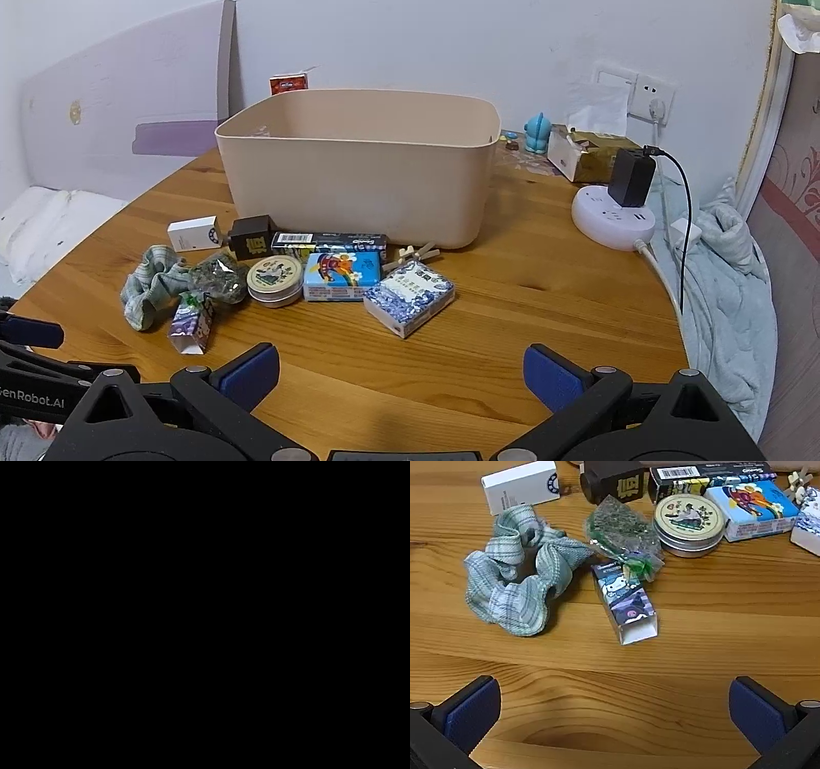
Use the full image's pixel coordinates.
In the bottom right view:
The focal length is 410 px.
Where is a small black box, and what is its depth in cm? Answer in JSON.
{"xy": [614, 483], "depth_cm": 31.1}
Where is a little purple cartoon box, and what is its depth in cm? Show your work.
Position in the image: (625, 603)
Opposite edges: (609, 562), (643, 639)
Apparent span = √((643 - 609)² + (639 - 562)²) = 84 px
Actual span ≈ 5.2 cm
Depth = focal length · actual span / apparent span = 410 · 5.2 / 84 = 25.4 cm
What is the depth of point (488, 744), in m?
0.202
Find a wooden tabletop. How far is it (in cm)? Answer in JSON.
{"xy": [726, 620], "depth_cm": 25.8}
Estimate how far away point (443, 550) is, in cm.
29.5
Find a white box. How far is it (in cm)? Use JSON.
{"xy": [522, 492], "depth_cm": 31.5}
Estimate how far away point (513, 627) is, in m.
0.240
